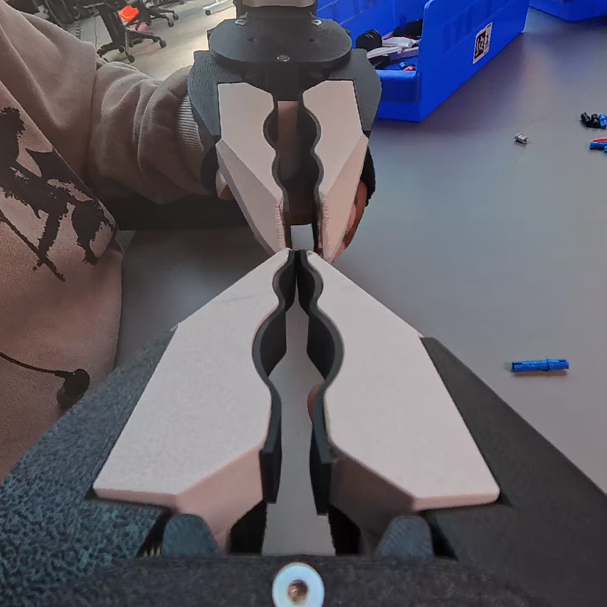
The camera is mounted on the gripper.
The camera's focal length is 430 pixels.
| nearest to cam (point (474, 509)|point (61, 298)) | point (474, 509) |
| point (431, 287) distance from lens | 266 mm |
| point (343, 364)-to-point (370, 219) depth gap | 241 mm |
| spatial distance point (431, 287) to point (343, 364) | 193 mm |
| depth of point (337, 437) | 73 mm |
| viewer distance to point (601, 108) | 370 mm |
